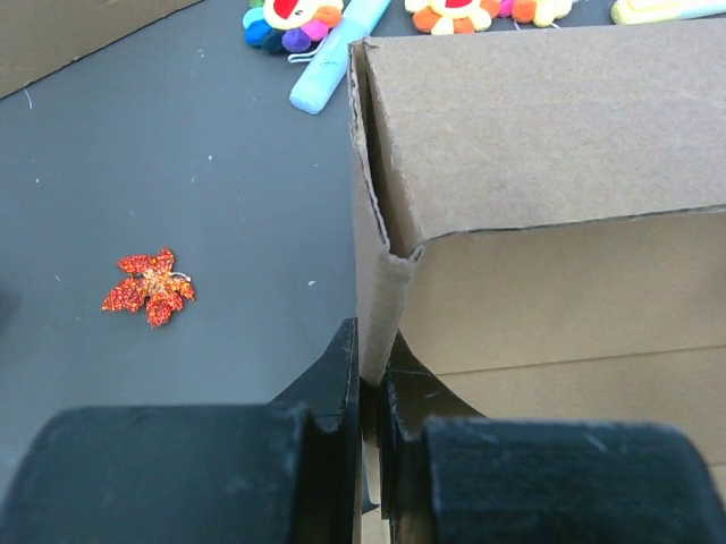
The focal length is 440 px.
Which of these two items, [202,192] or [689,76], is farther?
[202,192]

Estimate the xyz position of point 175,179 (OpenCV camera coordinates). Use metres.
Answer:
(-0.120, -0.058, 0.273)

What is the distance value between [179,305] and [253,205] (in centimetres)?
7.3

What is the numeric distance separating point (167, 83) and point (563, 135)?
29.2 centimetres

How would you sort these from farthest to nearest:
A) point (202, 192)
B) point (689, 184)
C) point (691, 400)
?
point (202, 192) > point (691, 400) > point (689, 184)

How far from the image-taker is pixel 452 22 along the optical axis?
308 mm

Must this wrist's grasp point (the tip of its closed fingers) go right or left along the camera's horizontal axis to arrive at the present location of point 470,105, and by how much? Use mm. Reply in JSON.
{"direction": "right", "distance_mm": 20}

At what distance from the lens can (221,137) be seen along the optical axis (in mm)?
285

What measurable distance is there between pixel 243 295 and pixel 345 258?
0.062 meters

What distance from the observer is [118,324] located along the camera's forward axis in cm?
24.2

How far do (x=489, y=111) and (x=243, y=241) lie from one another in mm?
199

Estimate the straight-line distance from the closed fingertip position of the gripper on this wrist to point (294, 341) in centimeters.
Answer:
10.5

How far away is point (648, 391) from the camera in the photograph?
0.228m

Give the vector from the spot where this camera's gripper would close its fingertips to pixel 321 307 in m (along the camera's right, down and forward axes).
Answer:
(-0.027, 0.000, 0.101)

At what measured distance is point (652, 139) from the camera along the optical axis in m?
0.086

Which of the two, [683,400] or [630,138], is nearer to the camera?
[630,138]

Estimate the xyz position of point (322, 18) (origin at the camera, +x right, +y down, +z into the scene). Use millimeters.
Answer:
(-31, -172, 297)

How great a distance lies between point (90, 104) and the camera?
289 millimetres

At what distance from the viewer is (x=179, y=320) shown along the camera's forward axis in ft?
0.803

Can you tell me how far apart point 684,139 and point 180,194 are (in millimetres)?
256

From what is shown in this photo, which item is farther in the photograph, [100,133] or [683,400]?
[100,133]

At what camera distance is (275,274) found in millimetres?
256

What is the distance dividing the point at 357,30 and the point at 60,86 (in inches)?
7.97

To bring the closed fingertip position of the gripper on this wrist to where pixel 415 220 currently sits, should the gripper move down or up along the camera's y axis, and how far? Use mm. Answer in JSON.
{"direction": "up", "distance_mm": 28}

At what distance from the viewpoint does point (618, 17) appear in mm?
323

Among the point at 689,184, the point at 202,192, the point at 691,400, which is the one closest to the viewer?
the point at 689,184

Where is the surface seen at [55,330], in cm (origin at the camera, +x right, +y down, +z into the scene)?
(-17.2, 3.1, 24.0)
